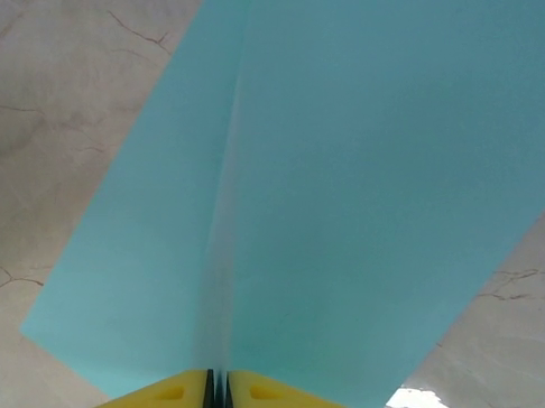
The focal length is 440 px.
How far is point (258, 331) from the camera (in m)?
0.12
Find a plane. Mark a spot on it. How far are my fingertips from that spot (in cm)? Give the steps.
Where the fingertips would meet: at (217, 392), depth: about 9.3 cm
Plane: at (340, 179), depth: about 11.1 cm
Ahead = object depth - fingertip depth = 11.1 - 9.3 = 1.8 cm
Right of the fingertips: about 3.1 cm
Down from the fingertips: about -4.7 cm
Total distance = sqrt(ahead^2 + right^2 + down^2) = sqrt(1.8^2 + 3.1^2 + (-4.7)^2) = 5.9 cm
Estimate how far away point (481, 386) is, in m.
0.11
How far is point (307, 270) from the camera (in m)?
0.12
